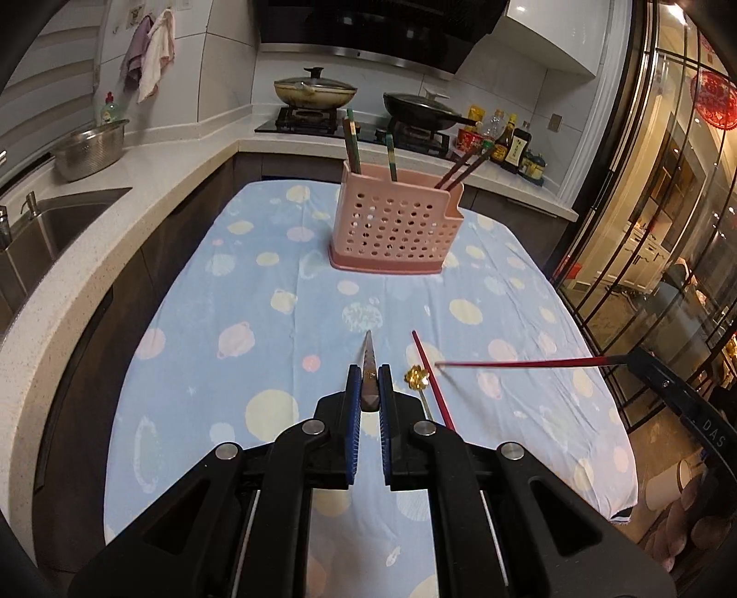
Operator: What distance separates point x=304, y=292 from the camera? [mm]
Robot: 357 millimetres.
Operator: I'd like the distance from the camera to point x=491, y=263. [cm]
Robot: 52.3 centimetres.
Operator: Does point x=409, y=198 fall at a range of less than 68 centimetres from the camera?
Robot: Yes.
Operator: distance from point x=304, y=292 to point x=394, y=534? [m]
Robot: 0.294 metres.
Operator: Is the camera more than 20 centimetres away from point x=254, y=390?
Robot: Yes.
